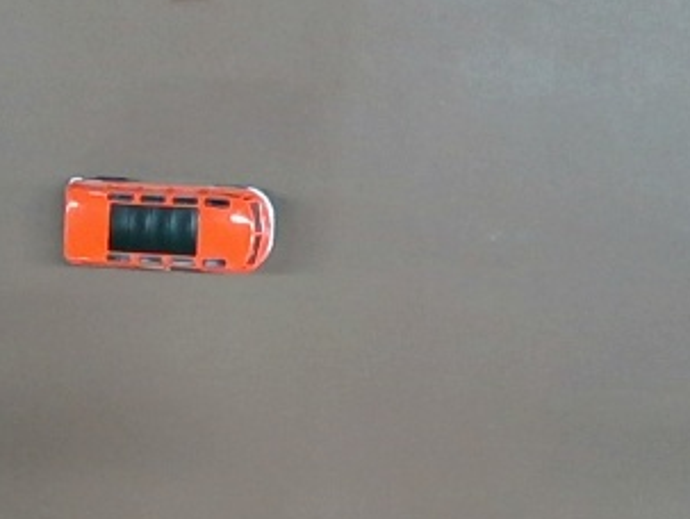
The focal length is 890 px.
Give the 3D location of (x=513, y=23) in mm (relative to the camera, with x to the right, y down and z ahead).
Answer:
(98, -139, 541)

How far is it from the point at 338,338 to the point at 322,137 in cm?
12.5

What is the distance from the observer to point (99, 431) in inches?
21.72

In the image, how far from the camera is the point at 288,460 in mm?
568

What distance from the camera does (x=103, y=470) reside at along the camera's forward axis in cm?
55.6

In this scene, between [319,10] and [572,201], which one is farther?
[572,201]

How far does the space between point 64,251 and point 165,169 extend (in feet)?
0.268

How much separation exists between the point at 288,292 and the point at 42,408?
0.175 metres

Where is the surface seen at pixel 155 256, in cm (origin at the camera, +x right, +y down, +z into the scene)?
(-10.8, -0.2, 49.7)

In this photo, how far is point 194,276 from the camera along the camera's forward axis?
544 millimetres

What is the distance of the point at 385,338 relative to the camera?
56.3 cm

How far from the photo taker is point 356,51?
53.4 cm

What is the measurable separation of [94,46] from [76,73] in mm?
20

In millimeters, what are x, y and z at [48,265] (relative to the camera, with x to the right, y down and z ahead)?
(-184, 3, 533)

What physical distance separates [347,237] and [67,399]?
0.205 meters

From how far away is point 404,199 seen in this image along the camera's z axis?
1.806 ft

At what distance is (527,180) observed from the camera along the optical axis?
0.557 metres

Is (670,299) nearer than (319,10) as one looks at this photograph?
No

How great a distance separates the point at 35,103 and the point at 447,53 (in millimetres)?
249

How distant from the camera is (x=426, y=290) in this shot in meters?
0.561

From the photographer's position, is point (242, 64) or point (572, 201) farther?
point (572, 201)
